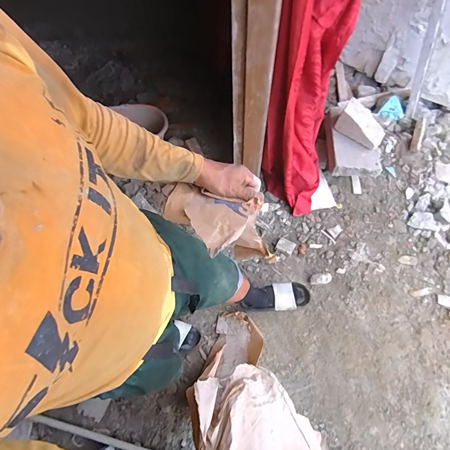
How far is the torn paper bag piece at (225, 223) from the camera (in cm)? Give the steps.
Edge pixels: (162, 190), (276, 259)
True size ≈ 22.1 cm
Size in pixels = √((276 − 162)² + (259 − 190)²) = 133 px
Focal length ≈ 320 px
Distance = focal length × true size / size in pixels = 320 × 22.1 / 133 = 53.2 cm
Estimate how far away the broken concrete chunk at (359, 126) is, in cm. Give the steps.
Edge pixels: (339, 113), (383, 137)
True size ≈ 21.5 cm
Size in pixels = √((383 − 339)² + (137 − 113)²) = 50 px
Distance = focal length × true size / size in pixels = 320 × 21.5 / 50 = 137.6 cm
